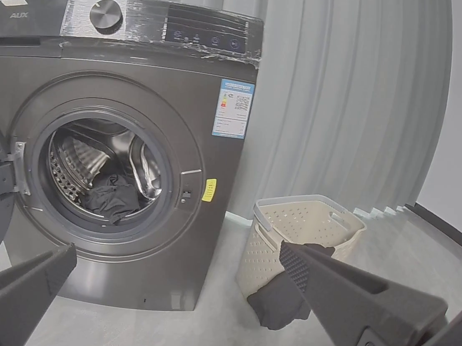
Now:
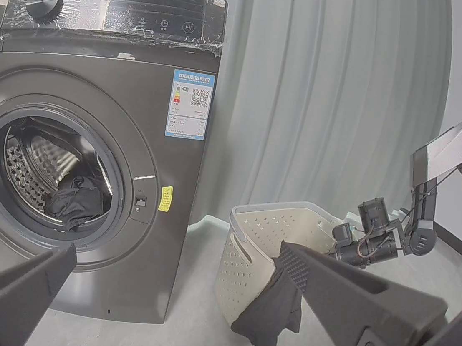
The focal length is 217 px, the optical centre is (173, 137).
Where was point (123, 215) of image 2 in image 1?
[169, 206]
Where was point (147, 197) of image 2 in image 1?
[192, 189]
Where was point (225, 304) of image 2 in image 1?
[248, 291]
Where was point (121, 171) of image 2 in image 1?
[171, 165]
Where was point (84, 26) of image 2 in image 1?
[145, 39]
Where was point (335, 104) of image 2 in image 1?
[342, 105]
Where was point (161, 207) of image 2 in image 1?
[205, 198]
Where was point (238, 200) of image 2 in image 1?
[254, 196]
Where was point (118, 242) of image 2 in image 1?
[163, 232]
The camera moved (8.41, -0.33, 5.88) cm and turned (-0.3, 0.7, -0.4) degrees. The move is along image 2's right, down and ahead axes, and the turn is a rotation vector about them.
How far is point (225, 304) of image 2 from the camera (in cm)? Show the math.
In image 1: (248, 291)
Lens distortion: too large to triangulate
Depth ≈ 58.1 cm
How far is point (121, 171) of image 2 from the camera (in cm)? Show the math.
In image 1: (171, 165)
Lens distortion: small
Without the rotation = (171, 165) rotated by (0.3, -0.7, 0.4) degrees = (168, 164)
Parallax in x = 168 − 121 = 47 px
Pixels from centre = 168 − 173 = -5 px
Depth = (focal length × move right − pixels from centre × move ahead) ÷ parallax = (217 × 8.41 − (-5) × 5.88) ÷ 47 = (1824.97 − (-29.4)) ÷ 47 = 1854.37 ÷ 47 = 39.5 cm
